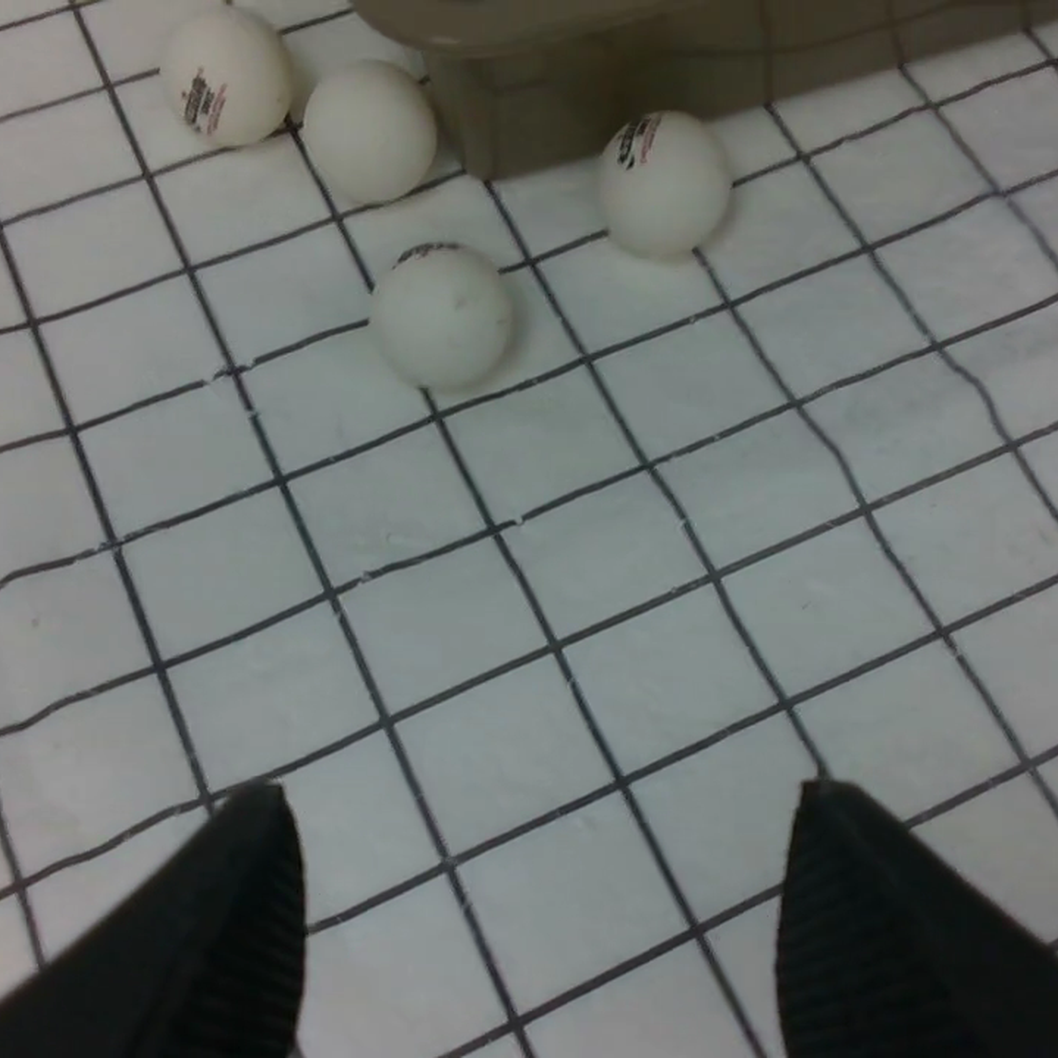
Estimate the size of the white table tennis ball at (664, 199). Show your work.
True size ≈ 4.1 cm
Endpoints: (664, 112), (664, 257)
Size in pixels = 257 − 112 = 145 px
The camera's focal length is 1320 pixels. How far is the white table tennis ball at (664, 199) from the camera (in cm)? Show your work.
Depth = focal length × true size / size in pixels = 1320 × 4.1 / 145 = 37.3 cm
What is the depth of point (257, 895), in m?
0.099
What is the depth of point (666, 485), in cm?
37.3
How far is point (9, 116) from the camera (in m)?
0.427
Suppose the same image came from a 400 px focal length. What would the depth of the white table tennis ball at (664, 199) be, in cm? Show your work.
Depth = focal length × true size / size in pixels = 400 × 4.1 / 145 = 11.3 cm
